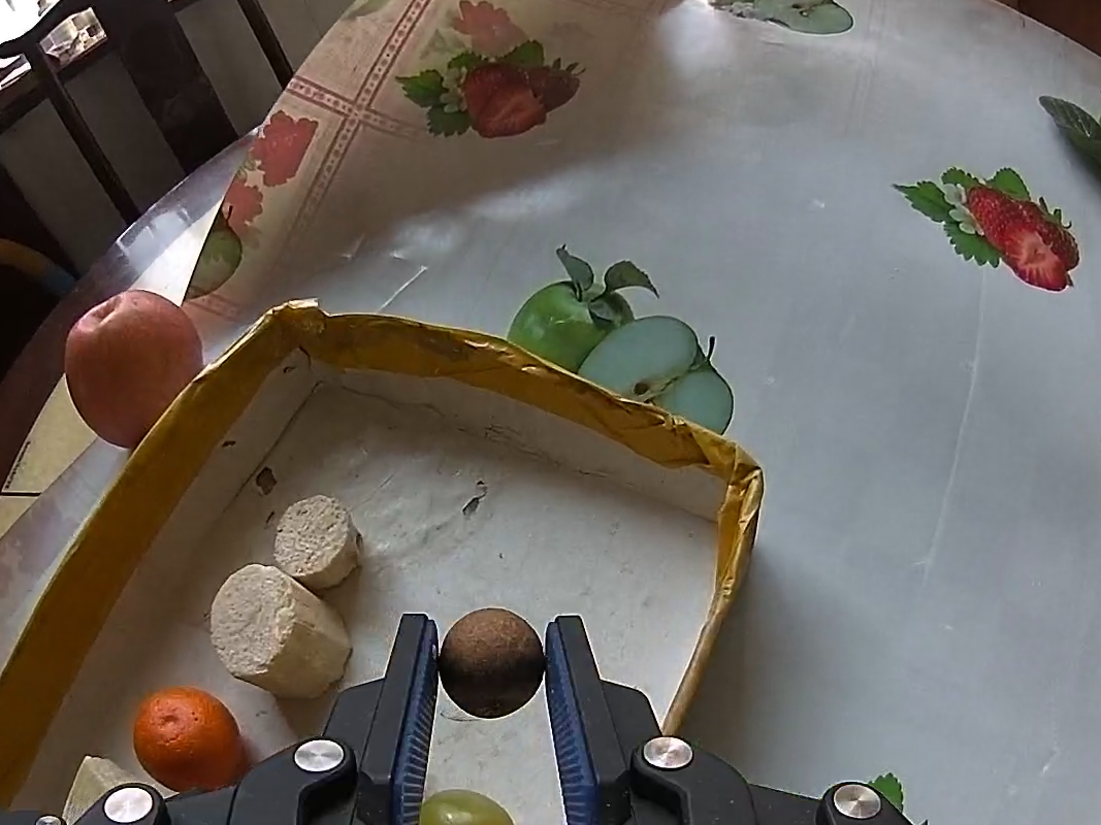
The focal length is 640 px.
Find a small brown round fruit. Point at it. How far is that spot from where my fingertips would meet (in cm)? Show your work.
Where the fingertips would meet: pixel (490, 645), depth: about 12.9 cm
Small brown round fruit: pixel (489, 652), depth: about 11.5 cm
Forward = object depth - fingertip depth = 11.5 - 12.9 = -1.4 cm
Right of the fingertips: about 0.0 cm
Down from the fingertips: about -0.3 cm
Total distance = sqrt(forward^2 + right^2 + down^2) = sqrt((-1.4)^2 + 0.0^2 + (-0.3)^2) = 1.4 cm
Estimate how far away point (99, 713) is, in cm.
20.0
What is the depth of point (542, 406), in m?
0.200
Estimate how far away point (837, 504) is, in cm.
17.8
